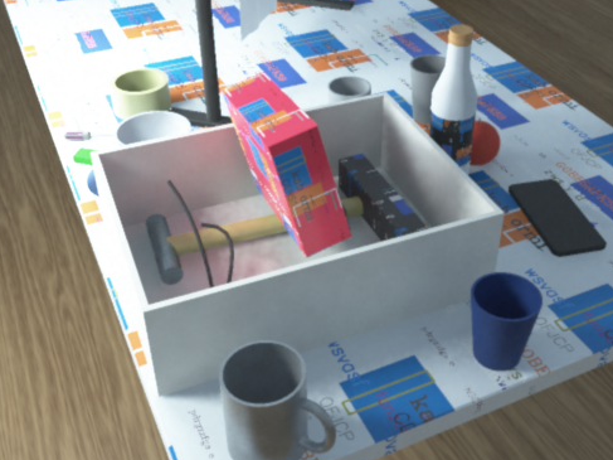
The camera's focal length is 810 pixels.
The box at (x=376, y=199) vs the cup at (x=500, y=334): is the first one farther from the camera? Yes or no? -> Yes
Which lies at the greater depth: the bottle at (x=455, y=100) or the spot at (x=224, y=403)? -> bottle at (x=455, y=100)
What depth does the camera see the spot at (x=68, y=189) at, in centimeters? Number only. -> 247.1
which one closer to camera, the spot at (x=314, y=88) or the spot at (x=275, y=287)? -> spot at (x=275, y=287)
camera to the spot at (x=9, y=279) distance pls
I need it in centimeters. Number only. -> 215.7
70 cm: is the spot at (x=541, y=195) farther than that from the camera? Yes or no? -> Yes
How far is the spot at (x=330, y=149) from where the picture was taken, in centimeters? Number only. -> 111.6
